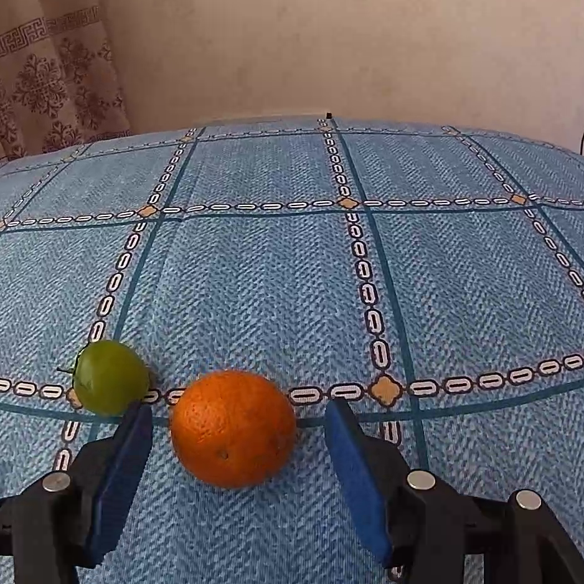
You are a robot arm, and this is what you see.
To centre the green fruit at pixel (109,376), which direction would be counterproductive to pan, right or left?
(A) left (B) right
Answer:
B
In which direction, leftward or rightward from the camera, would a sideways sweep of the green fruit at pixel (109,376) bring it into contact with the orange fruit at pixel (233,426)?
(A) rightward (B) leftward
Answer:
A
